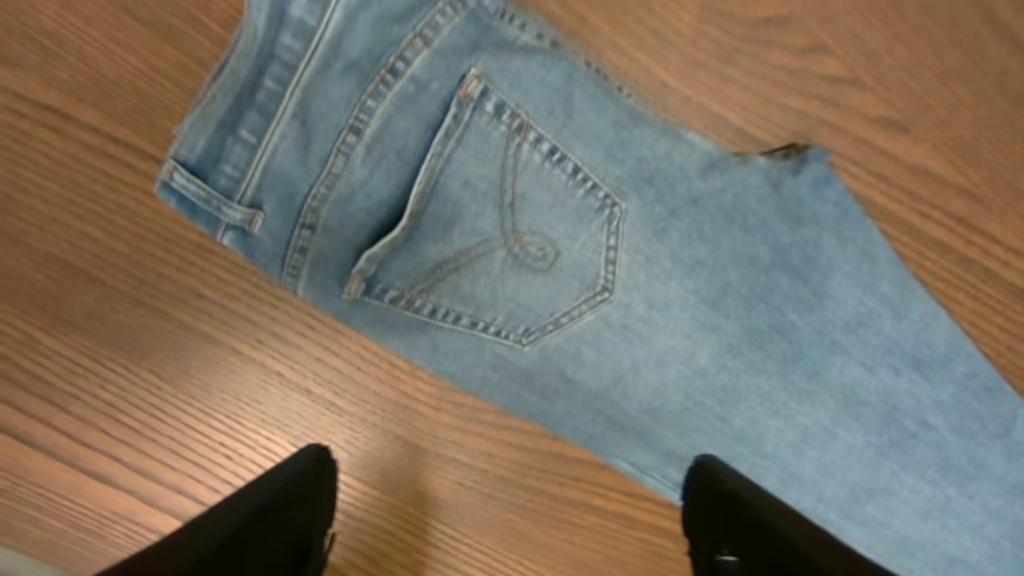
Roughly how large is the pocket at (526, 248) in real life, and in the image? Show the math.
Physical size ≈ 14.2 cm
Endpoints: (415, 184), (608, 296)
Size in pixels = √((608 - 415)² + (296 - 184)²) = 223 px
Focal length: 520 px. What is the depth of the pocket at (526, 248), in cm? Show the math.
Depth = focal length × physical size / size in pixels = 520 × 14.2 / 223 = 33.1 cm
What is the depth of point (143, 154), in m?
0.285
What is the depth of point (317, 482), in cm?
8.7
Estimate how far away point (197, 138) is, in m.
0.287
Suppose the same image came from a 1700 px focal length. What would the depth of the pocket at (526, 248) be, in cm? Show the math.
Depth = focal length × physical size / size in pixels = 1700 × 14.2 / 223 = 108.3 cm
